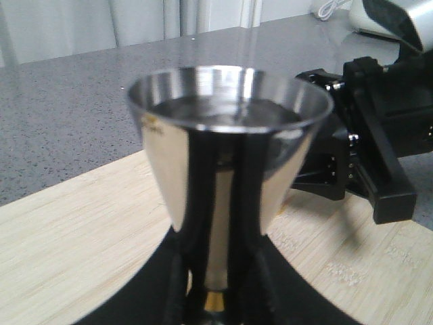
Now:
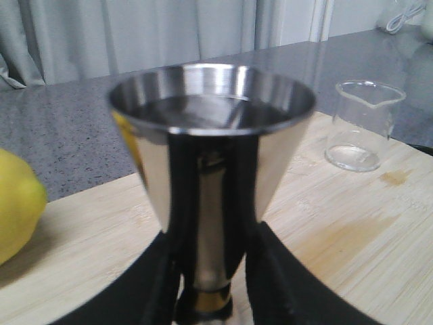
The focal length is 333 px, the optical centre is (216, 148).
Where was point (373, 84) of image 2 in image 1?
hidden
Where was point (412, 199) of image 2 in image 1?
[285, 233]
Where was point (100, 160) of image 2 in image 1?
out of view
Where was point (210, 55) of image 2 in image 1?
[129, 42]
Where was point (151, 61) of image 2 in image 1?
[56, 50]
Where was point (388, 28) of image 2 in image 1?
[319, 15]
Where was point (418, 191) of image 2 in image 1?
[294, 222]
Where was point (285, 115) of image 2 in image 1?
moved
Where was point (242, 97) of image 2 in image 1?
moved
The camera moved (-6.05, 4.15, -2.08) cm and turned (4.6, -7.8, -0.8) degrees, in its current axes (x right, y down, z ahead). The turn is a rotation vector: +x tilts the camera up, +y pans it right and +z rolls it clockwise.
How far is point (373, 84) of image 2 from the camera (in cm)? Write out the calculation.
In image 1: hidden, so can't triangulate
Depth ≈ 27.4 cm
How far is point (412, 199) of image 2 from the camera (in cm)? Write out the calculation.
In image 1: (285, 233)
Lens distortion: small
With the camera's turn undone = (285, 233) rotated by (-4.6, 7.8, 0.8) degrees = (335, 268)
Shift in x = 335 − 412 = -77 px
Pixels from centre = 335 − 216 = 119 px
Depth = (focal length × move right − pixels from centre × move ahead) / shift = (333 × (-6.05) − 119 × (-2.08)) / (-77) = (-2014.65 − (-247.52)) / (-77) = -1767.13 / (-77) = 22.9 cm
